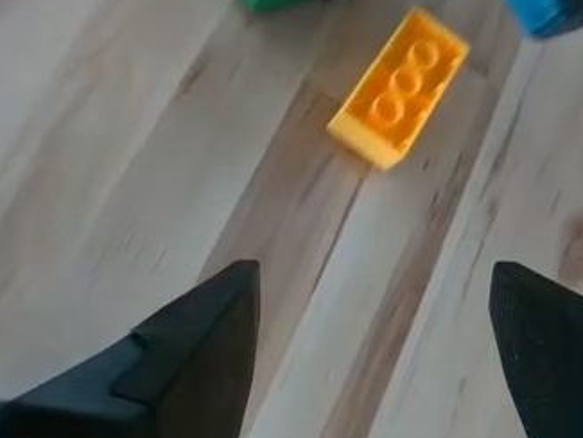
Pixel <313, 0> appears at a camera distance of 26.2 cm.
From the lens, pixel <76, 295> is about 21.9 cm away.
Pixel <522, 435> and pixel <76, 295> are 19.1 cm apart.
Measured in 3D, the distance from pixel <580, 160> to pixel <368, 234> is 12.0 cm.
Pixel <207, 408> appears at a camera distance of 7.6 cm.
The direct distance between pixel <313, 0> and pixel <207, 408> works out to 22.4 cm.
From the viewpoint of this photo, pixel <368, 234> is 24.7 cm away.
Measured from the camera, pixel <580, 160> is 27.8 cm away.
